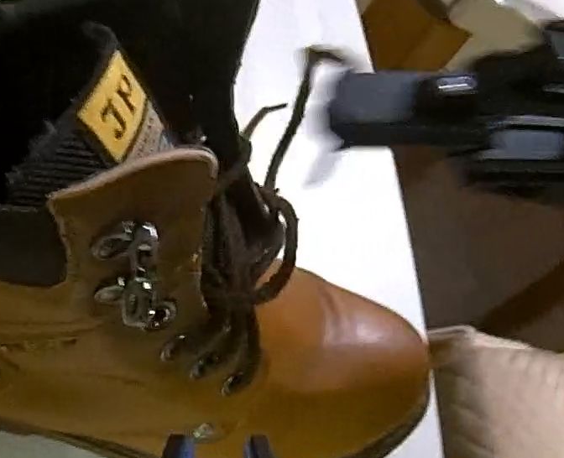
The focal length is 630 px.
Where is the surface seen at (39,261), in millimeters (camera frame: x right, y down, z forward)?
(-57, 7, 141)

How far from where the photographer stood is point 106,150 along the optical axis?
0.491 ft

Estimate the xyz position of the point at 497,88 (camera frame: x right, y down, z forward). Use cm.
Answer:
(7.7, -5.1, 21.3)

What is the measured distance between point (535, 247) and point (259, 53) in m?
1.500

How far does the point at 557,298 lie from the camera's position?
1.418 metres

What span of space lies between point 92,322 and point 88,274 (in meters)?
0.022

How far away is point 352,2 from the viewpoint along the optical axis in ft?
1.853

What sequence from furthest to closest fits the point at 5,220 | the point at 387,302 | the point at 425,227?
the point at 425,227
the point at 387,302
the point at 5,220

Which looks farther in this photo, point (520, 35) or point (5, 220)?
point (520, 35)

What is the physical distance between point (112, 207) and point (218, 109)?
0.087 metres

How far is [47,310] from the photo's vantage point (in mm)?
155

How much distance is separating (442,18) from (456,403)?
1.383 ft

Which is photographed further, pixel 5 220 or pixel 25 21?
pixel 25 21

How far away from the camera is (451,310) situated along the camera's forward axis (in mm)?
1451

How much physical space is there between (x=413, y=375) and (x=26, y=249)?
20.0cm

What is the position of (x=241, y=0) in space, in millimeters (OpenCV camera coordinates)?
(-11, -73, 190)

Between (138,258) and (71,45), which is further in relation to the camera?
(71,45)

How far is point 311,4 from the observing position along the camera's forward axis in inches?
20.94

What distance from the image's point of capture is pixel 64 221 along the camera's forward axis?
0.131 meters

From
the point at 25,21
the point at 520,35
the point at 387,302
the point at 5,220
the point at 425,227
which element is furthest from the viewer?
the point at 425,227

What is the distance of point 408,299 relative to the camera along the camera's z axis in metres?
0.387

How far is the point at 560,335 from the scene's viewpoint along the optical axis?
4.877 feet

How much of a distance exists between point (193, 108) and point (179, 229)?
0.072 meters
